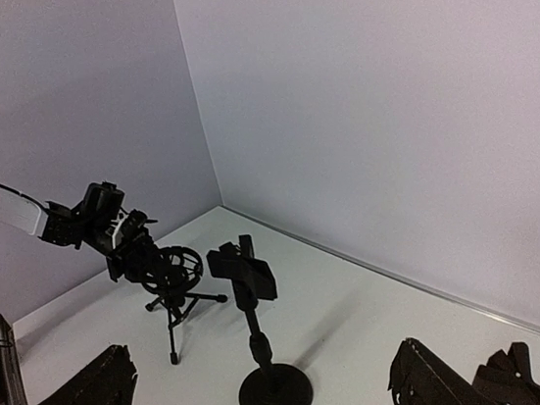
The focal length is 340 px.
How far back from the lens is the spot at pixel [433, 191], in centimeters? 51.7 centimeters
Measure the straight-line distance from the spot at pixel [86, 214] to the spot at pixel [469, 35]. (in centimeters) 67.9 centimeters
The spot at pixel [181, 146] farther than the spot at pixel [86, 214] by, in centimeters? 37.0 centimeters
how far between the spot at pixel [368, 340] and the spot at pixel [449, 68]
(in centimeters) 44.1 centimeters
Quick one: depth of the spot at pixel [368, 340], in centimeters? 51.2 centimeters
